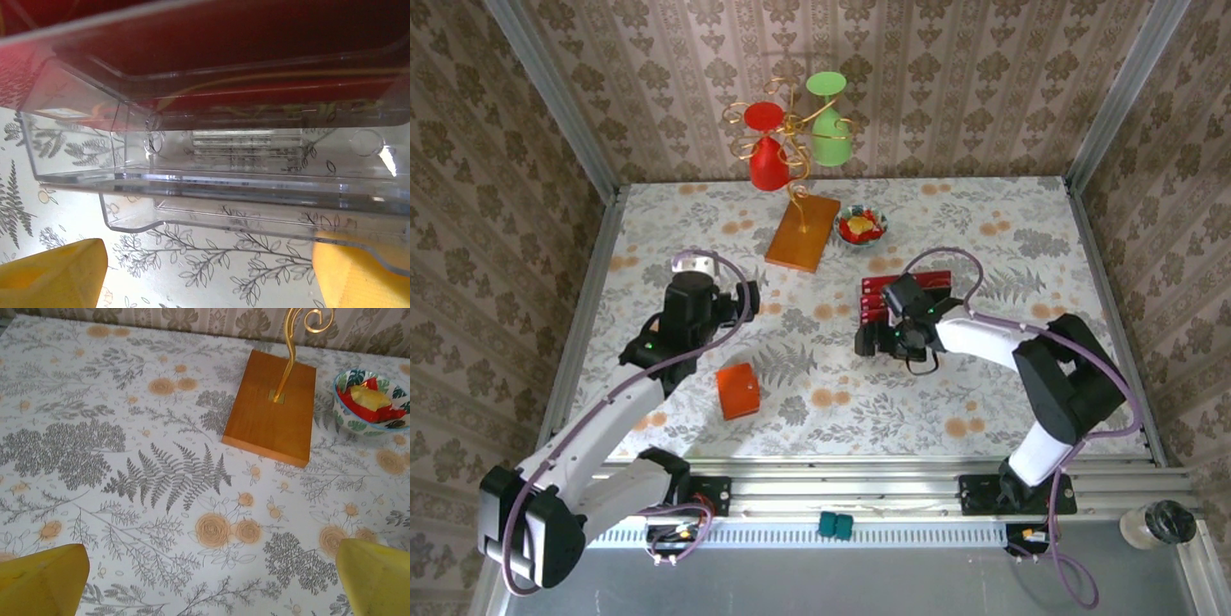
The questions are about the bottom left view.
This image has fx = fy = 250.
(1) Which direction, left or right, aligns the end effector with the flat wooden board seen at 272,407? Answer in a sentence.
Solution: The flat wooden board seen at 272,407 is positioned to the gripper's right.
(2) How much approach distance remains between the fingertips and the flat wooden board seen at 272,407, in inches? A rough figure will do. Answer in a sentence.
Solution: Depth-wise, along the approach, the flat wooden board seen at 272,407 lies in front of the fingers by 12 inches.
